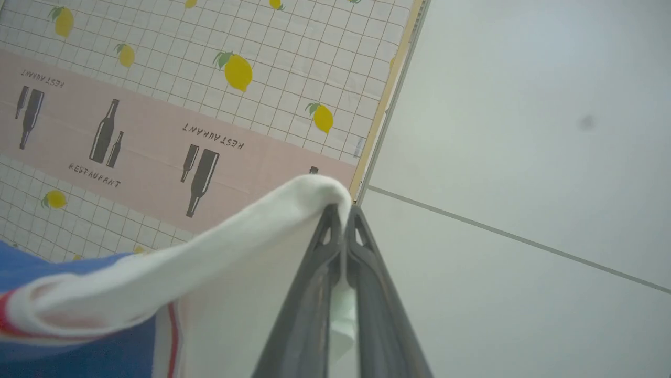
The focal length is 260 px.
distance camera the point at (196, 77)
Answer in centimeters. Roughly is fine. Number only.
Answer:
69
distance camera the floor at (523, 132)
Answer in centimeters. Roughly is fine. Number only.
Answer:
83
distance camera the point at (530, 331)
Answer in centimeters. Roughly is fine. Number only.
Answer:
80
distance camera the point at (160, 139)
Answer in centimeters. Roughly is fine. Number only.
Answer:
69
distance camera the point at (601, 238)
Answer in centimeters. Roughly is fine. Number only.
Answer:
80
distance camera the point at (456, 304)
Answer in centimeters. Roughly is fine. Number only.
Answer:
81
